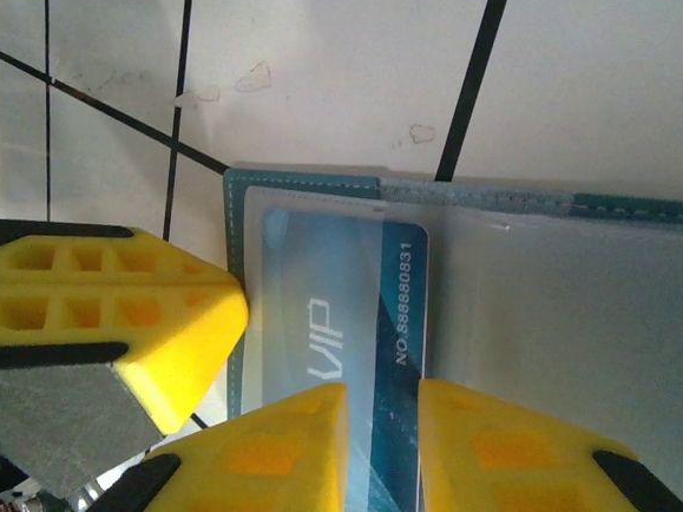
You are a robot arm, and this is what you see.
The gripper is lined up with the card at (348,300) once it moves 0.008 m to the left and 0.007 m up.
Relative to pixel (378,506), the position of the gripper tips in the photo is higher.
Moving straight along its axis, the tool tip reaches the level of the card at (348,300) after 0.026 m.
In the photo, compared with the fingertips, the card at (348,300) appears higher.
